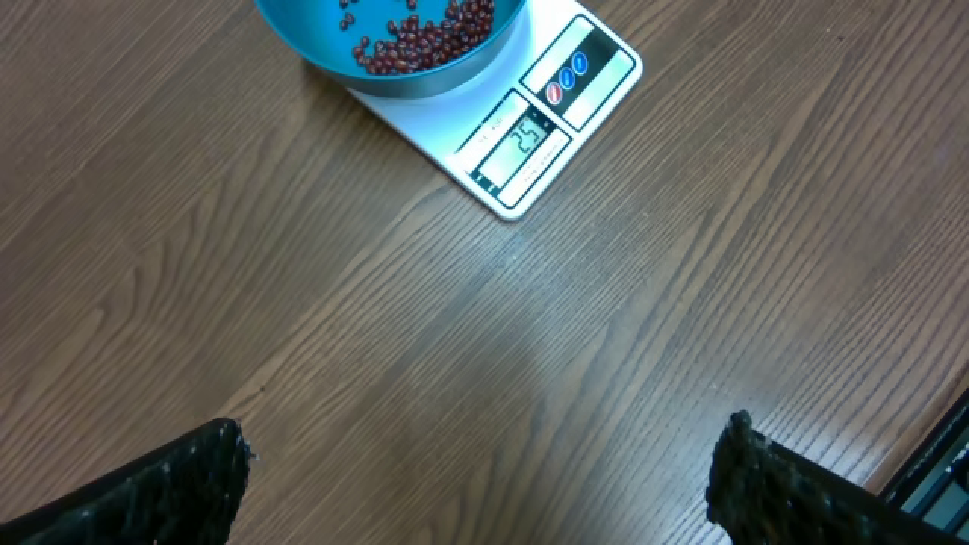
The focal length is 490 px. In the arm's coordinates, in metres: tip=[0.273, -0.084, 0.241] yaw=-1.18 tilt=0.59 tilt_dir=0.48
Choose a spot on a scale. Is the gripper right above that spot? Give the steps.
Scale: at (503, 129)
Going straight down, the gripper lands at: (504, 369)
Offset right in the image: about -0.001 m
Offset up in the image: about 0.165 m
Image right, in the arm's axes = (cos(yaw), sin(yaw)) = (cos(-1.18), sin(-1.18)) = (0.381, -0.925)
Image up, in the arm's axes = (-sin(yaw), cos(yaw)) = (0.925, 0.381)
Move = offset right * image right + offset up * image up = -0.001 * (0.381, -0.925) + 0.165 * (0.925, 0.381) = (0.152, 0.064) m
Target = tip + move = (0.273, -0.084) + (0.152, 0.064) = (0.425, -0.020) m
Distance to move = sqrt(0.152^2 + 0.064^2) = 0.165 m
Lined up (within 0.02 m)? 0.165 >= 0.02, so no
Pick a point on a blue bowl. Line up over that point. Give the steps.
Blue bowl: at (330, 46)
Going straight down, the gripper lands at: (504, 369)
Offset right in the image: about -0.114 m
Offset up in the image: about 0.210 m
Image right, in the arm's axes = (cos(yaw), sin(yaw)) = (cos(-1.18), sin(-1.18)) = (0.381, -0.925)
Image up, in the arm's axes = (-sin(yaw), cos(yaw)) = (0.925, 0.381)
Move = offset right * image right + offset up * image up = -0.114 * (0.381, -0.925) + 0.210 * (0.925, 0.381) = (0.151, 0.185) m
Target = tip + move = (0.273, -0.084) + (0.151, 0.185) = (0.424, 0.101) m
Distance to move = sqrt(0.151^2 + 0.185^2) = 0.239 m
Lined up before moving (within 0.02 m)? 0.239 >= 0.02, so no
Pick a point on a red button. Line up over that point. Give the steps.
Red button: at (553, 91)
Going straight down, the gripper lands at: (504, 369)
Offset right in the image: about 0.034 m
Offset up in the image: about 0.193 m
Image right, in the arm's axes = (cos(yaw), sin(yaw)) = (cos(-1.18), sin(-1.18)) = (0.381, -0.925)
Image up, in the arm's axes = (-sin(yaw), cos(yaw)) = (0.925, 0.381)
Move = offset right * image right + offset up * image up = 0.034 * (0.381, -0.925) + 0.193 * (0.925, 0.381) = (0.191, 0.042) m
Target = tip + move = (0.273, -0.084) + (0.191, 0.042) = (0.464, -0.042) m
Distance to move = sqrt(0.191^2 + 0.042^2) = 0.196 m
Lined up before moving (within 0.02 m)? 0.196 >= 0.02, so no
